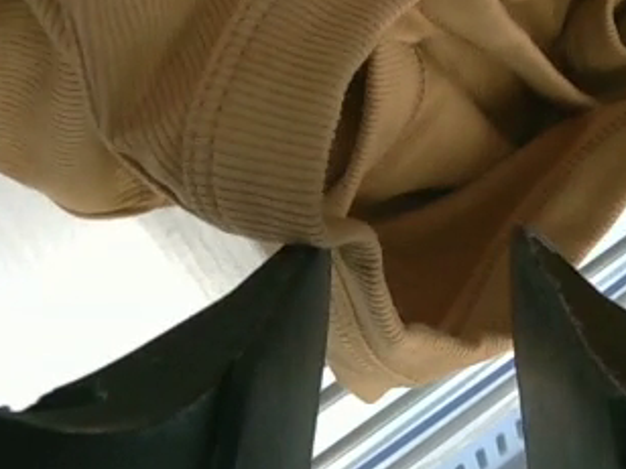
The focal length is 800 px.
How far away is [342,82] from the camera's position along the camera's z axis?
128mm

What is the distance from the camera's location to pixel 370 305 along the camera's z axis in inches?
6.03

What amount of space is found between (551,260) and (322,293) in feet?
0.124

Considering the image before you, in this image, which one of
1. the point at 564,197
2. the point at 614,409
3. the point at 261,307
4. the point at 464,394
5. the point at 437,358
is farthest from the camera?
the point at 464,394

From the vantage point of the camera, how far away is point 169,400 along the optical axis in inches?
2.99

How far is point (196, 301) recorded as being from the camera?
0.231 metres

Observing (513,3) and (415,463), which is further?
(415,463)

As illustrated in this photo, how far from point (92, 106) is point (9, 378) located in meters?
0.111

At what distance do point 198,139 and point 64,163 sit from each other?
0.147ft

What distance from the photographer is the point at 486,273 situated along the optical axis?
8.25 inches

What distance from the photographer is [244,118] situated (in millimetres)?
128

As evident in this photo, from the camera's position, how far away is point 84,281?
210mm

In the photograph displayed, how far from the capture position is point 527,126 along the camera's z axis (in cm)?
23.8

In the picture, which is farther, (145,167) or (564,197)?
(564,197)

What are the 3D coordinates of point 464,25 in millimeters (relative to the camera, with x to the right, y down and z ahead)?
(36, -51, 186)

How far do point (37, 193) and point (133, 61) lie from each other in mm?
74

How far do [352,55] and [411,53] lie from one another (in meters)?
0.069

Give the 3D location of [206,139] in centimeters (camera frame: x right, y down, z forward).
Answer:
(-1.7, -1.6, 13.0)

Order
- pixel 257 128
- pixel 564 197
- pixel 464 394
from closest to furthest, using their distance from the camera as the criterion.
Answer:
1. pixel 257 128
2. pixel 564 197
3. pixel 464 394

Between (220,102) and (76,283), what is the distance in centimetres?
9.7

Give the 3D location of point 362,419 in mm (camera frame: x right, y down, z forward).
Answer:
(19, 67, 299)

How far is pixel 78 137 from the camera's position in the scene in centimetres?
15.7

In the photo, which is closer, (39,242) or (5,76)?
(5,76)
